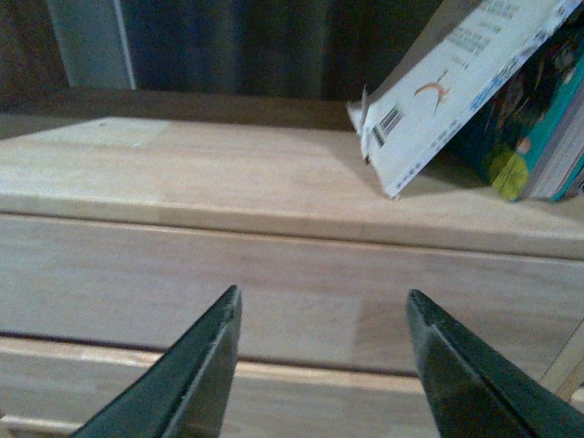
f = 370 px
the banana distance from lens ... Not visible.
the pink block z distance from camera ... No pink block visible.
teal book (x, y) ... (539, 138)
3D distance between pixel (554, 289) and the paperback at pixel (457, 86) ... 156 millimeters.
